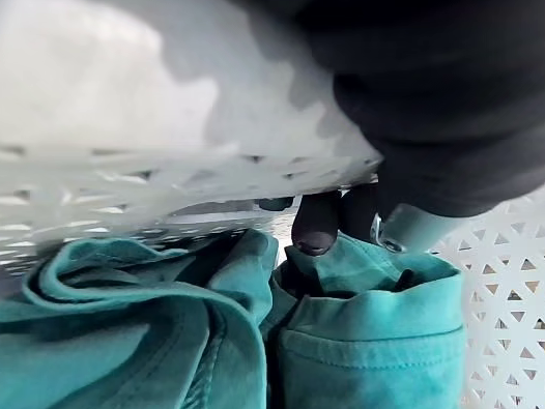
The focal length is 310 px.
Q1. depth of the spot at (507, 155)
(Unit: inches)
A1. around 2.3 inches

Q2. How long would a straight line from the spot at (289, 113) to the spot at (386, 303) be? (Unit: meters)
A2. around 0.081 meters

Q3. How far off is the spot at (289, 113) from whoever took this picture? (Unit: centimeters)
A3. around 6.2 centimeters

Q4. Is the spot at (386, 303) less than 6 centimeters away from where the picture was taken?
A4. no

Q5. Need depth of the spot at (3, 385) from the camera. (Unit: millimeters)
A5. around 83 millimeters

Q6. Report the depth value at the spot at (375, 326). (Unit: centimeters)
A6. around 10.8 centimeters

